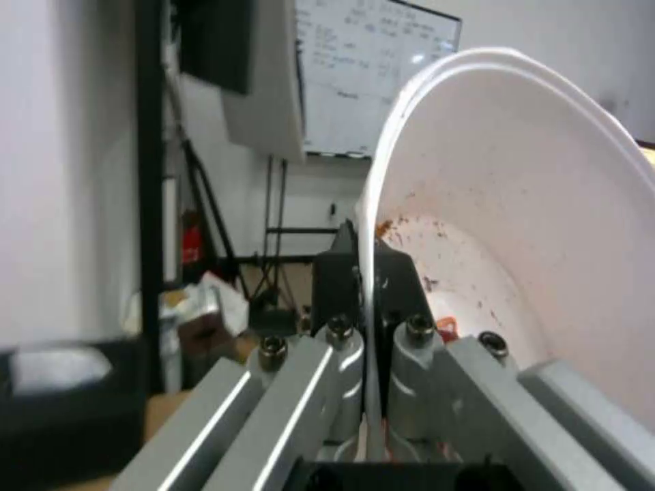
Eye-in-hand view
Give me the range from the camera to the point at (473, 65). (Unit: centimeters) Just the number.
18.2

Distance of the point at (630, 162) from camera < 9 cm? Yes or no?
No.

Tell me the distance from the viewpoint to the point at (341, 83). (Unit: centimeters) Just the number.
271.4

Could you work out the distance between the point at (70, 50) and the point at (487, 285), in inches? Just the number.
22.5

